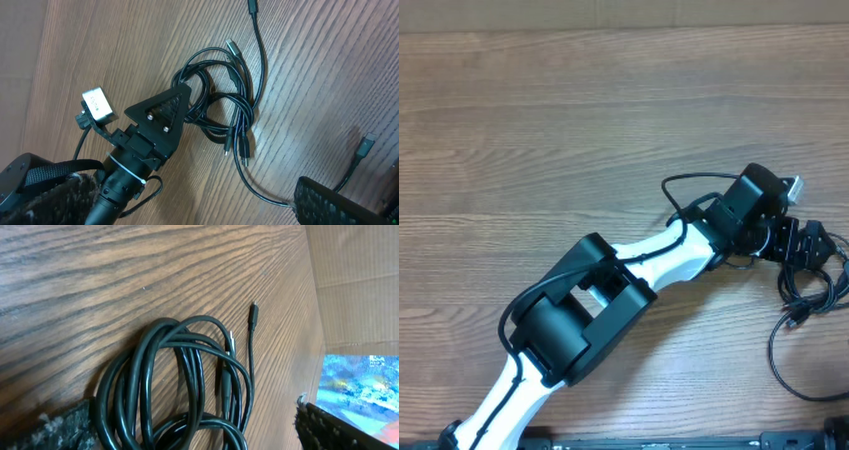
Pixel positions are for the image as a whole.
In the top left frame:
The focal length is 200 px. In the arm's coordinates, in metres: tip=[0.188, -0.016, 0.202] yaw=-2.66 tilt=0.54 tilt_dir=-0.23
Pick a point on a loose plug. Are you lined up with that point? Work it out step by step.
Loose plug: pixel (366, 145)
Going straight down, the gripper lands at: (260, 123)
Error right in the image ≈ 0.118 m
Error up in the image ≈ -0.014 m
Image right, in the arm's axes = (cos(yaw), sin(yaw)) = (cos(-2.66), sin(-2.66)) = (-0.886, -0.463)
Image up, in the arm's axes = (-sin(yaw), cos(yaw)) = (0.463, -0.886)
Move = error right × image right + error up × image up = 0.118 × (-0.886, -0.463) + (-0.014) × (0.463, -0.886) = (-0.111, -0.042) m
Target = tip + move = (0.188, -0.016) + (-0.111, -0.042) = (0.077, -0.058) m
Length of the move = √((-0.111)² + (-0.042)²) = 0.119 m
Lined up (within 0.02 m)? 0.119 ≥ 0.02, so no
